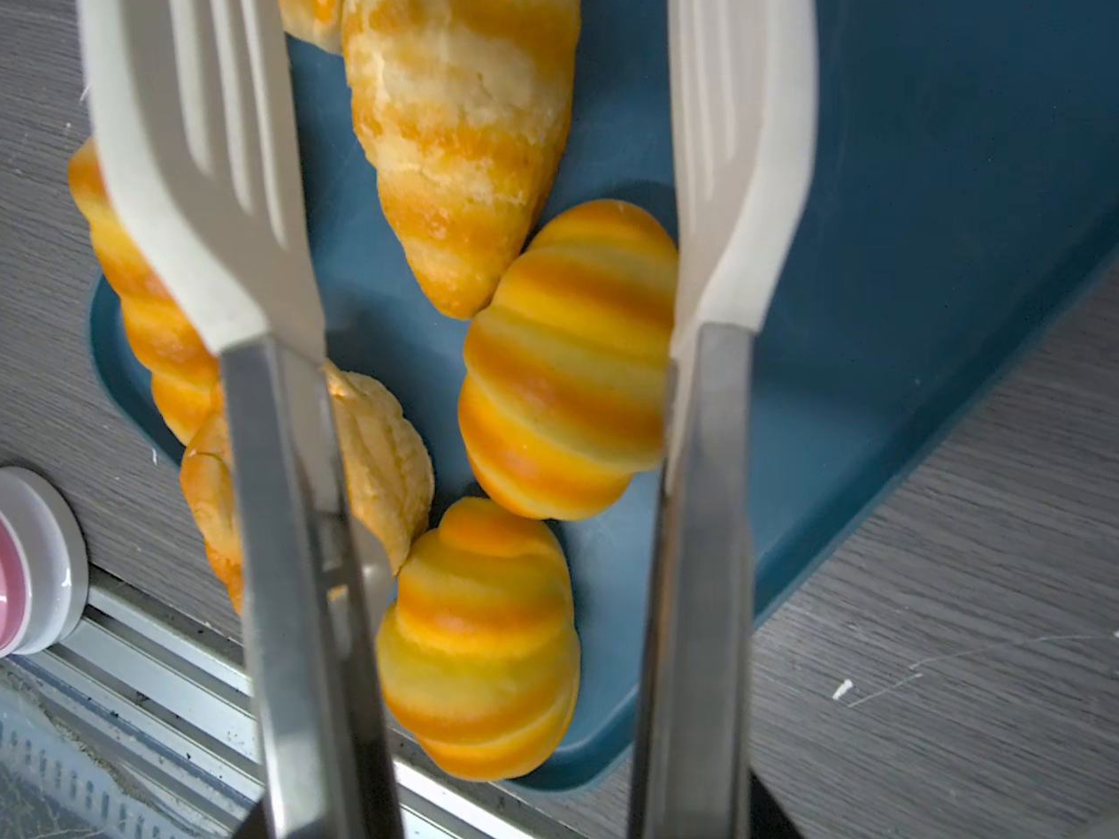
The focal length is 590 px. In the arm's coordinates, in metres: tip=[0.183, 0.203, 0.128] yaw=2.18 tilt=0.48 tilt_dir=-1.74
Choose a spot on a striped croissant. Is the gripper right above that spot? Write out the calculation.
Striped croissant: pixel (565, 362)
Going straight down, the gripper lands at: (626, 500)
Error right in the picture: about -0.008 m
Error up in the picture: about 0.047 m
Picture right, in the arm's axes = (cos(yaw), sin(yaw)) = (cos(2.18), sin(2.18)) = (-0.572, 0.820)
Picture up, in the arm's axes = (-sin(yaw), cos(yaw)) = (-0.820, -0.572)
Move = error right * picture right + error up * picture up = -0.008 * (-0.572, 0.820) + 0.047 * (-0.820, -0.572) = (-0.034, -0.033) m
Goal = tip + move = (0.183, 0.203) + (-0.034, -0.033) = (0.149, 0.170) m
Distance to move = sqrt((-0.034)^2 + (-0.033)^2) = 0.047 m
Lined up (within 0.02 m)? 0.047 >= 0.02, so no
